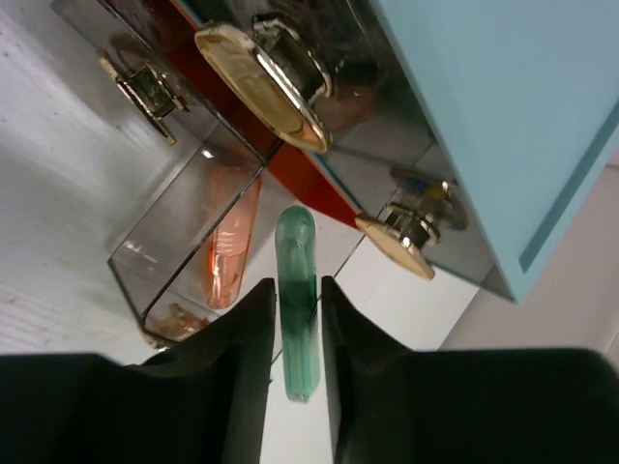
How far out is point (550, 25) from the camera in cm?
10.0

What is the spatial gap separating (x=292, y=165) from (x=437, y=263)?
0.348ft

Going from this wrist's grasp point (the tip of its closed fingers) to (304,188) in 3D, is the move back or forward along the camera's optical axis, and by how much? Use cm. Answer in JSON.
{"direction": "forward", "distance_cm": 9.5}

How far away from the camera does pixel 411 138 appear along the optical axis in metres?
0.094

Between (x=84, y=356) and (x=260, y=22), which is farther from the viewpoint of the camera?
(x=260, y=22)

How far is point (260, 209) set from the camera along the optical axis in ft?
0.789

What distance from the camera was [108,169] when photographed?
178 mm

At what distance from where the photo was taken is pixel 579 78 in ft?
0.400

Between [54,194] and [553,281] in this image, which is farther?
[553,281]

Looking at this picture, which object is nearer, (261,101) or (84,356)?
(84,356)

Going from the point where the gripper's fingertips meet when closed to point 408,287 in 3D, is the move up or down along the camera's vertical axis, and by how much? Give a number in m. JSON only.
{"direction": "down", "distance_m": 0.033}

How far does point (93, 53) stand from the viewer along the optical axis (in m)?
0.160

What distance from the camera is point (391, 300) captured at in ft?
1.214

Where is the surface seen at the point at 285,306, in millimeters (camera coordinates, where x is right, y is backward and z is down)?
(-9, -135, 25)

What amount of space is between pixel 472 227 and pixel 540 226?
0.046m

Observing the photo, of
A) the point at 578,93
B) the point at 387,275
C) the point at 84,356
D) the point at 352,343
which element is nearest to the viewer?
the point at 84,356

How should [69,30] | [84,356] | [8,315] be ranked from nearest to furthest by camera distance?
[84,356] → [69,30] → [8,315]

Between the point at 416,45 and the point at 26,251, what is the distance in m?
0.182

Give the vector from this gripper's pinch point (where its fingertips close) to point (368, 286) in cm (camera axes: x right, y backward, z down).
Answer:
(5.6, -19.0, 2.7)

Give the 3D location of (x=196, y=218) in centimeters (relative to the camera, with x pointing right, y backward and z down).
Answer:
(-6.4, -21.5, -0.9)

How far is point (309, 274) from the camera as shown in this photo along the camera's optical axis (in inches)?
5.26

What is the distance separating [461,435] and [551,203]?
0.143 m

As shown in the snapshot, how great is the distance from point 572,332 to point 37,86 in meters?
0.511

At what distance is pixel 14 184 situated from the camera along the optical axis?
0.158m

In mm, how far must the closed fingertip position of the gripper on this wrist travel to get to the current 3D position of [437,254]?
62

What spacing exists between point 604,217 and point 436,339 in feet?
0.857

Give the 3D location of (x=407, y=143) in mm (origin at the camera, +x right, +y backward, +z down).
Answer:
(25, -97, -23)
